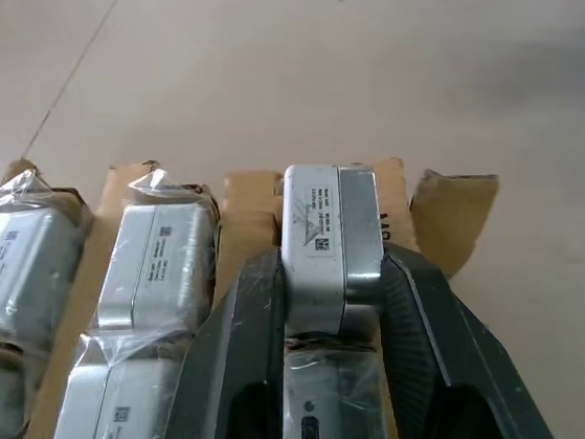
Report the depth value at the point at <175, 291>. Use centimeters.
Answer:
10.3 cm
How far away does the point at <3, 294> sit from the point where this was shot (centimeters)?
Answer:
10.6 cm
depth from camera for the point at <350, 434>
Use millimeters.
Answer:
81 mm
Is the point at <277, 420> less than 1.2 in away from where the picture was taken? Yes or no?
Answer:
No
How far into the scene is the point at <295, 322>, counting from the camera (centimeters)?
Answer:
9.3 cm
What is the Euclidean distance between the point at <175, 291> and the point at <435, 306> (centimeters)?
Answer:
6.3 cm
